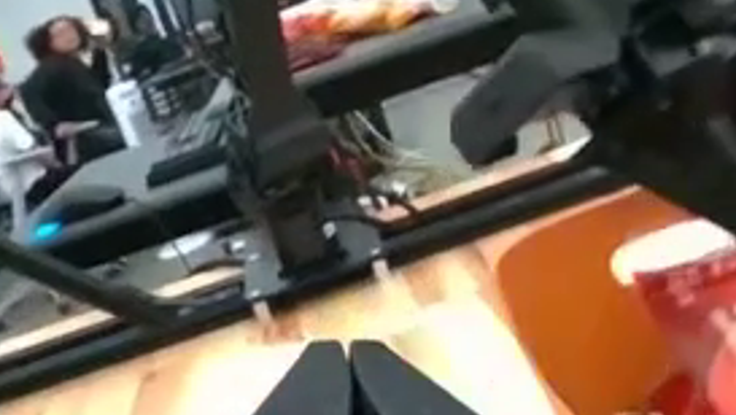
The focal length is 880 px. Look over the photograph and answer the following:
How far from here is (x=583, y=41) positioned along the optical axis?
0.32 meters

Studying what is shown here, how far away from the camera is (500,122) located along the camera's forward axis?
0.963 ft

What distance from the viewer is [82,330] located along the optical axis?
775mm

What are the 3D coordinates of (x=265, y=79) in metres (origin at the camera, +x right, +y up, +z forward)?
(-0.081, 0.099, 0.678)

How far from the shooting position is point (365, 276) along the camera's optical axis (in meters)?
0.73

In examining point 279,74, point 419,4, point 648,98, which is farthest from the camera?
point 419,4

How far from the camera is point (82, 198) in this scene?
1.03m

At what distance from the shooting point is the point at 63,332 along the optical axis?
2.587 ft

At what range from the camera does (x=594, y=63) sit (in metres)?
0.31

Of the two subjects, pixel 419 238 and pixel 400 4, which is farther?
pixel 400 4

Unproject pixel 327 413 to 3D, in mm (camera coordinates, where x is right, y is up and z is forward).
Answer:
(-4, -19, 82)

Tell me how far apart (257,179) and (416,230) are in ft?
0.48

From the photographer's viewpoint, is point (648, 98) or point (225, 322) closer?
point (648, 98)

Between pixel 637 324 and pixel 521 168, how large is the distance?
43.7cm

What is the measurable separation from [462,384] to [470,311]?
9.5 cm

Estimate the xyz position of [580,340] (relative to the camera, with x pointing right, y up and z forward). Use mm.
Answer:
(93, -60, 401)

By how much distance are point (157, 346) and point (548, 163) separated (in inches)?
15.53

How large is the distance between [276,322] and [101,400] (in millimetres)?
152

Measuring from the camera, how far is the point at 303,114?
704 mm

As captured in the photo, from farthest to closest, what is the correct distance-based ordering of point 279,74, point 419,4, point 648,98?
point 419,4, point 279,74, point 648,98

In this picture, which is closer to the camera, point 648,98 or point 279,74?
point 648,98

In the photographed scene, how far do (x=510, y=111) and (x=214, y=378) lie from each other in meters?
0.42

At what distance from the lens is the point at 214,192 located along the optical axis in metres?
0.96
